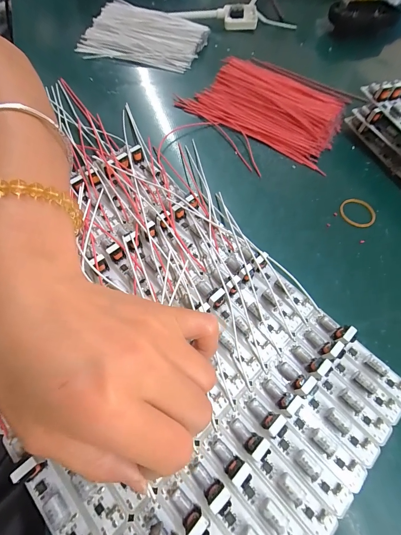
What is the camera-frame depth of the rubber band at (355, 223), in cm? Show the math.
Edge pixels: (339, 213), (375, 213)
Physical span across the view ≈ 3.3 cm
Span in pixels = 375 - 339 = 36 px
Focal length ≈ 270 px
Distance = focal length · physical span / span in pixels = 270 · 3.3 / 36 = 24.8 cm
